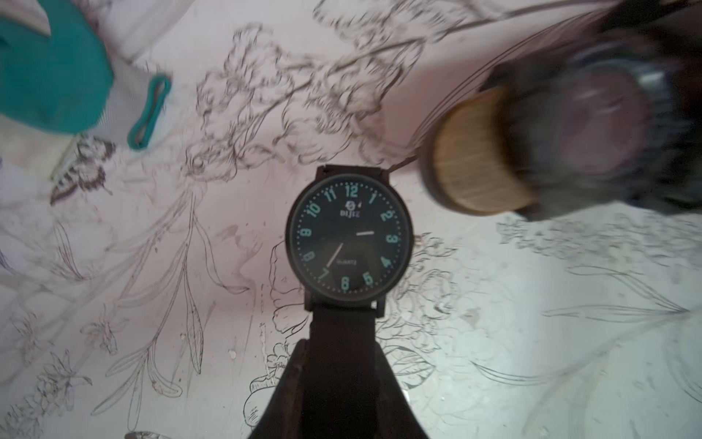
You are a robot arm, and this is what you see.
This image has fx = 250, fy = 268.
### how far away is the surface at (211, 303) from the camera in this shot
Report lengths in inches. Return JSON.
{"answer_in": 7.7}

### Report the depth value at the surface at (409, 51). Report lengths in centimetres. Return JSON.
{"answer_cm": 20.2}

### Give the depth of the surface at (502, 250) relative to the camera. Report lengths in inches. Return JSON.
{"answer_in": 6.8}

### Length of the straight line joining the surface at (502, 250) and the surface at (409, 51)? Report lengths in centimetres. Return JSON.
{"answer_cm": 16.3}

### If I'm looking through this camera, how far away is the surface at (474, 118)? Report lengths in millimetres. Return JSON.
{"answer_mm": 98}

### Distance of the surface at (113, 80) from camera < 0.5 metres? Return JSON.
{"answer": true}

